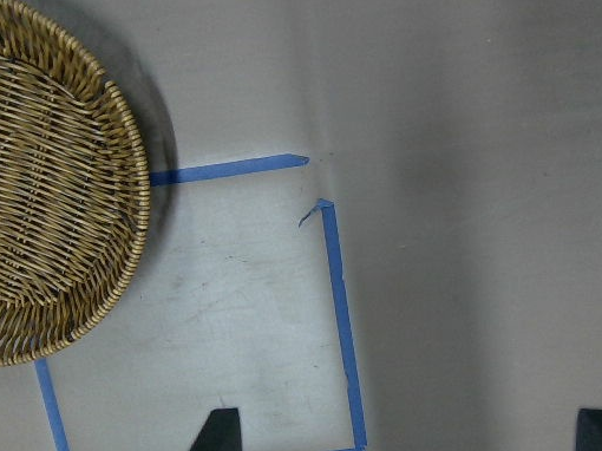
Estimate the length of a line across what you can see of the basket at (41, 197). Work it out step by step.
Actual span ≈ 20.8 cm
Edges: (60, 27), (60, 348)
Apparent span = 348 - 27 = 321 px
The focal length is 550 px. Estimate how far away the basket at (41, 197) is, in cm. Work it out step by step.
Distance = focal length × actual span / apparent span = 550 × 20.8 / 321 = 35.6 cm
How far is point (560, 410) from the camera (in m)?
0.43
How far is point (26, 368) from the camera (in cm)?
41.6
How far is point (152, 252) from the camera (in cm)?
40.0
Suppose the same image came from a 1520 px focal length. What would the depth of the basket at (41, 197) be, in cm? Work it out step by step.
Distance = focal length × actual span / apparent span = 1520 × 20.8 / 321 = 98.5 cm
